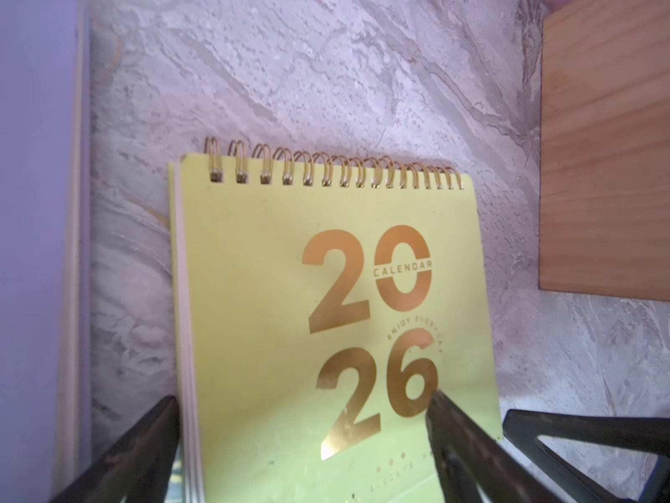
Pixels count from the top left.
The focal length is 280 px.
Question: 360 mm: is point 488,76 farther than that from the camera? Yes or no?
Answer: No.

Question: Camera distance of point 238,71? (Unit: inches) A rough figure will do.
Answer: About 4 in from the camera.

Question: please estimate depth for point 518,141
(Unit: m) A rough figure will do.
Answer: It's about 0.22 m away.

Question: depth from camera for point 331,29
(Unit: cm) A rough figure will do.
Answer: 13 cm from the camera.

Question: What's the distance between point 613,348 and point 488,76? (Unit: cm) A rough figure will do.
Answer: Straight line: 27 cm.

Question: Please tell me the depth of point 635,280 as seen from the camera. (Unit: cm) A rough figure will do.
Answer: I'd estimate 19 cm.

